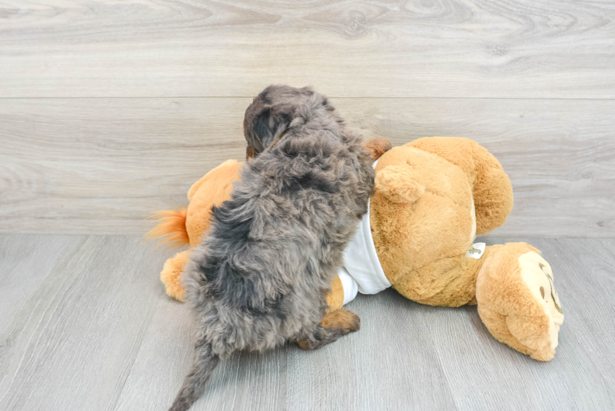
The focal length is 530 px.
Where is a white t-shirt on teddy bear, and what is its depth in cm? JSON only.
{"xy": [361, 263], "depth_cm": 54.3}
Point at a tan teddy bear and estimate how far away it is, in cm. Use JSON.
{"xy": [420, 241], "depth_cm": 51.0}
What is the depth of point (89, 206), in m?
0.709
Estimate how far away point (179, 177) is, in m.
0.679
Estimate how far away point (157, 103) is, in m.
0.639
